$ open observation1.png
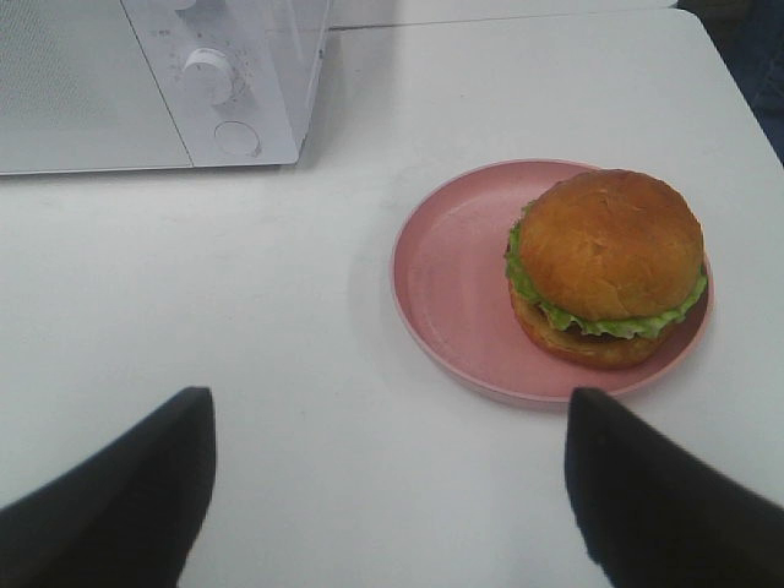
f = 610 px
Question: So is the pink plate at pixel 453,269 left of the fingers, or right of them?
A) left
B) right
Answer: B) right

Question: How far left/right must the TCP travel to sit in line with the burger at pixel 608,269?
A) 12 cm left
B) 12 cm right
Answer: B) 12 cm right

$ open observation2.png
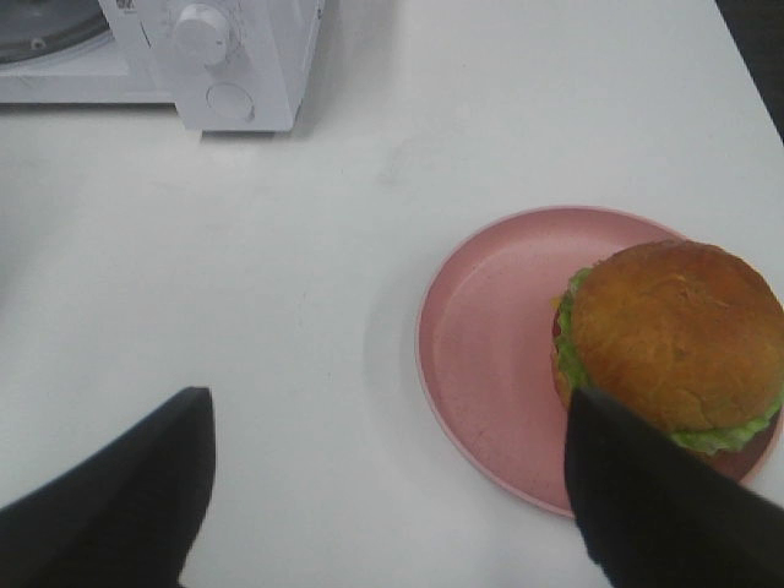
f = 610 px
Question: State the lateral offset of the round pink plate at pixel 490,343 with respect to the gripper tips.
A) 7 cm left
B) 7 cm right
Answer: B) 7 cm right

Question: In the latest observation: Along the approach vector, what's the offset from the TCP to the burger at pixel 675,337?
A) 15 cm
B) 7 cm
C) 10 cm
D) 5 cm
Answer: A) 15 cm

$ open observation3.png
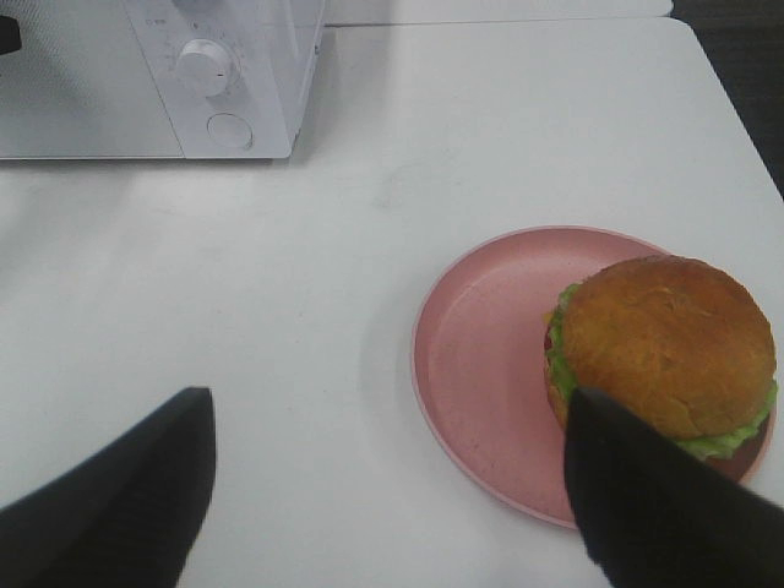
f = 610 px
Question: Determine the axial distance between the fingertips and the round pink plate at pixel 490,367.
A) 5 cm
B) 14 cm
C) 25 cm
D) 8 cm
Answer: C) 25 cm

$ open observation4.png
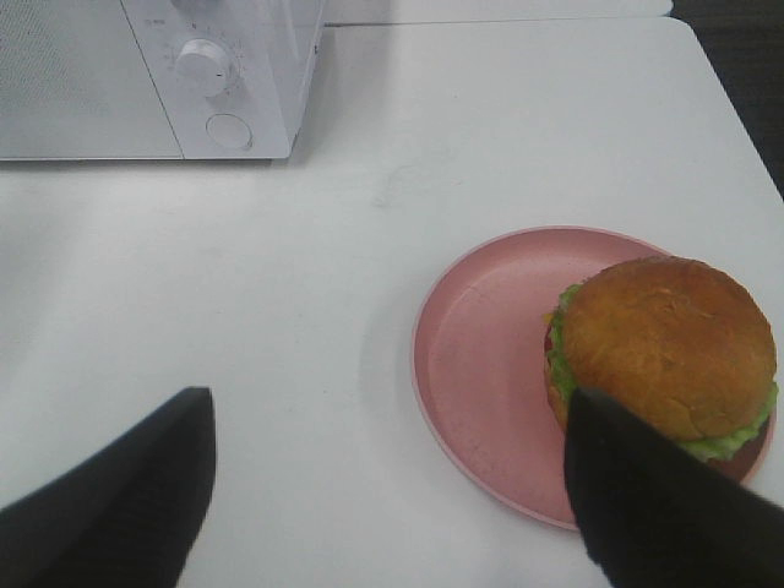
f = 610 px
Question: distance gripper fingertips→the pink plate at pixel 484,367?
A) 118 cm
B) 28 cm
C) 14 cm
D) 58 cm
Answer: B) 28 cm

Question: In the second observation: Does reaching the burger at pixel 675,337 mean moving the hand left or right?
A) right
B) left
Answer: A) right

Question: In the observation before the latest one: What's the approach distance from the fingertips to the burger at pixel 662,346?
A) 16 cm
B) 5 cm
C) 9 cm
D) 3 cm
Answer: A) 16 cm

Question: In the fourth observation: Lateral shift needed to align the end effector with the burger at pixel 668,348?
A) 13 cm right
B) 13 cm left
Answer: A) 13 cm right

